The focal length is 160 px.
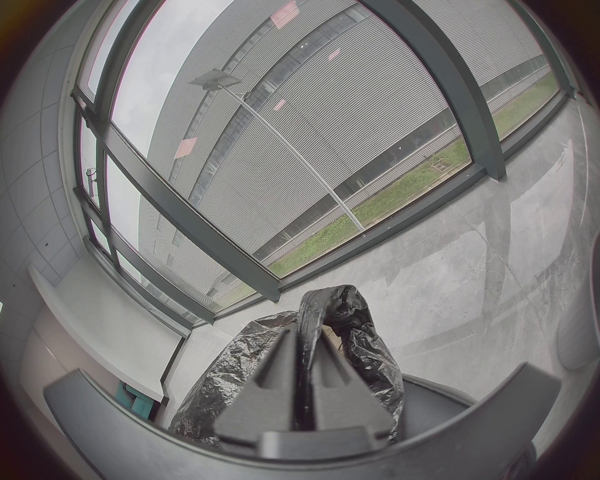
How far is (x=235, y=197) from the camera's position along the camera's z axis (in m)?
0.852

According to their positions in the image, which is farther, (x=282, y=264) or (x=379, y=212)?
(x=282, y=264)

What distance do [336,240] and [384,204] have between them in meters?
0.315

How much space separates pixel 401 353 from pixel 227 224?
1.058 m

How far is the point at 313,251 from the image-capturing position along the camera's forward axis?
95.1cm

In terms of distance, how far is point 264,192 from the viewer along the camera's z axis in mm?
808

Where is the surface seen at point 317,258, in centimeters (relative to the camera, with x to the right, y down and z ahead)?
(10.6, 10.5, 96.7)

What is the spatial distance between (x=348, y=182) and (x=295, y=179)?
255 millimetres

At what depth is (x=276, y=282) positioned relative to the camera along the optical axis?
1179mm

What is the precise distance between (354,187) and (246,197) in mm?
561

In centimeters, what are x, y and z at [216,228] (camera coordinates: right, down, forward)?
(-54.7, -8.2, 99.1)

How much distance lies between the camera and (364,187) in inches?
28.21

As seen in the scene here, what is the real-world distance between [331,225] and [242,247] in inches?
23.13

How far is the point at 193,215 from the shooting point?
37.55 inches

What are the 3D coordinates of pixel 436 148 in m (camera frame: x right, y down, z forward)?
(0.605, -0.409, 0.522)

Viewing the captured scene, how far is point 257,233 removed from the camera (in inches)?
37.52

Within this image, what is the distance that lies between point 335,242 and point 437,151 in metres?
0.687

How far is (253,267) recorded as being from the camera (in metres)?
1.113

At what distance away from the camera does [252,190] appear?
0.813 m
